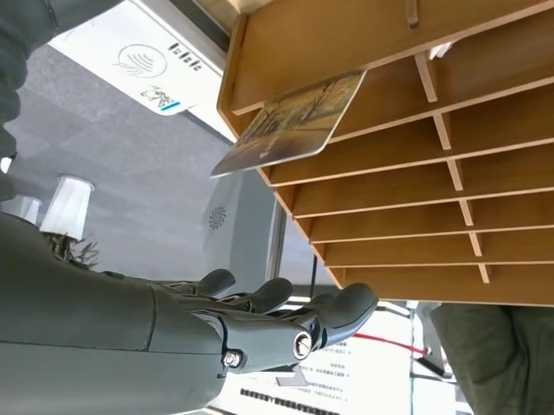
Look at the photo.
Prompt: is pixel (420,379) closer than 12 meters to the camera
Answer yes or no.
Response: yes

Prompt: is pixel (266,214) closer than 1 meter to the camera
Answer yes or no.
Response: no

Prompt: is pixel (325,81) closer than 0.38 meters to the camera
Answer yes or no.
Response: yes

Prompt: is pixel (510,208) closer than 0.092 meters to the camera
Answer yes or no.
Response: no

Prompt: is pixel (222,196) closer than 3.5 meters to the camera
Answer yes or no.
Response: yes

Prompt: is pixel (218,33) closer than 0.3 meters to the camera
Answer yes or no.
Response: yes

